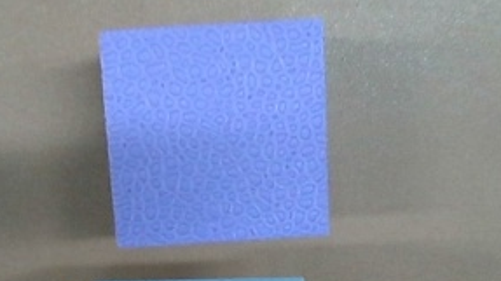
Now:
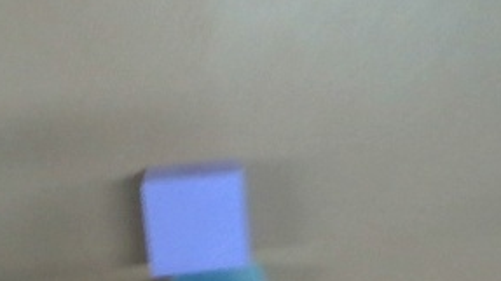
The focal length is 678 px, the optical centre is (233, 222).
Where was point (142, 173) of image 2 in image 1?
hidden
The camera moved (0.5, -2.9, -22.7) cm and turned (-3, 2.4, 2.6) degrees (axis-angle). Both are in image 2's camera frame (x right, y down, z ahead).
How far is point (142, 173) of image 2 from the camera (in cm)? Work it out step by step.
In image 1: hidden, so can't triangulate
Depth by eye ≈ 45.5 cm
